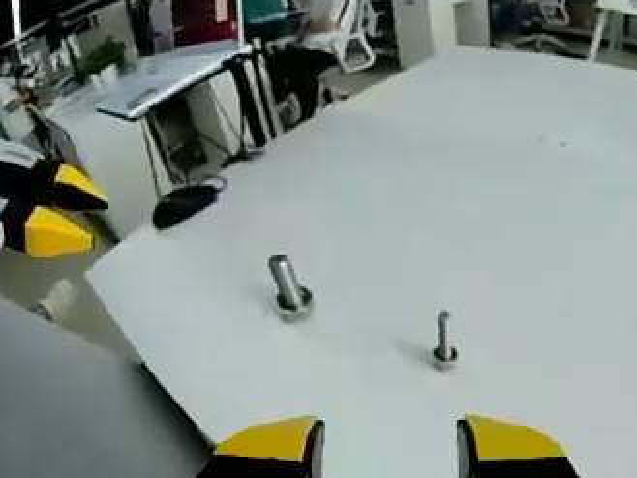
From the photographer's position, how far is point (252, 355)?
0.37 m

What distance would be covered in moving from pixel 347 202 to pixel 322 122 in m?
0.32

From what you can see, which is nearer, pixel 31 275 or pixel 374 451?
pixel 374 451

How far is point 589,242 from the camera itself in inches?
14.52

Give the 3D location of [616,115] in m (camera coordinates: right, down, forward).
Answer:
(0.550, -0.238, 0.593)

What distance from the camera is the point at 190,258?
520mm

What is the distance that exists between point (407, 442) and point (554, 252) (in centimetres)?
25.0

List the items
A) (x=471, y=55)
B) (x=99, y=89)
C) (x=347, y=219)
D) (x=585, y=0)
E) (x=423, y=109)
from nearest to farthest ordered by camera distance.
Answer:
(x=347, y=219) < (x=423, y=109) < (x=471, y=55) < (x=99, y=89) < (x=585, y=0)

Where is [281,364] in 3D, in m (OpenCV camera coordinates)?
(-0.034, 0.111, 0.351)

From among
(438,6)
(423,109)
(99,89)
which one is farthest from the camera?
(438,6)

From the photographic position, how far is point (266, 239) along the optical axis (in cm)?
51.3

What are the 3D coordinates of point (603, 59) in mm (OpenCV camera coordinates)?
(2996, -1985, 3314)

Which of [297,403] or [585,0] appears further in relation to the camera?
[585,0]

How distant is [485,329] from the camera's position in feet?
1.06

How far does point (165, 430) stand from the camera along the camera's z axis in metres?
0.33

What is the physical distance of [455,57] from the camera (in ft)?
3.45

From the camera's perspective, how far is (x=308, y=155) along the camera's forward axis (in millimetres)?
684

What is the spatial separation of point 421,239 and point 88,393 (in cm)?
38.0

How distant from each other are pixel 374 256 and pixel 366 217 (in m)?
0.07

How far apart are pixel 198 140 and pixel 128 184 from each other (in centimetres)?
85.5

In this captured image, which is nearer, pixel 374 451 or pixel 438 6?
pixel 374 451

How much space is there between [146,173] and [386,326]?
7.162 feet

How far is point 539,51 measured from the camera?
11.652ft
